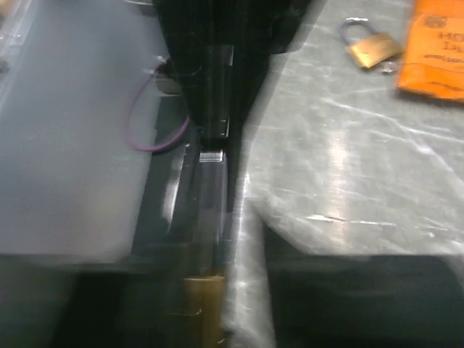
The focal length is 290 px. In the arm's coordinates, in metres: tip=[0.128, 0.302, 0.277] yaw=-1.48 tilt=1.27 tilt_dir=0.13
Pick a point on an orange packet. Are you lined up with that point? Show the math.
Orange packet: at (432, 70)
Spot straight below the gripper: (262, 259)
Gap right in the picture ≈ 0.265 m
Gap up in the picture ≈ 0.266 m
Picture right, in the arm's axes = (cos(yaw), sin(yaw)) = (cos(-1.48), sin(-1.48)) = (0.091, -0.996)
Picture up, in the arm's axes = (-sin(yaw), cos(yaw)) = (0.996, 0.091)
Move = gap right · picture right + gap up · picture up = 0.265 · (0.091, -0.996) + 0.266 · (0.996, 0.091) = (0.289, -0.240) m
New position = tip + move = (0.128, 0.302) + (0.289, -0.240) = (0.417, 0.062) m
Distance to move = √(0.289² + (-0.240)²) = 0.376 m
Lined up (within 0.02 m)? 0.376 ≥ 0.02, so no
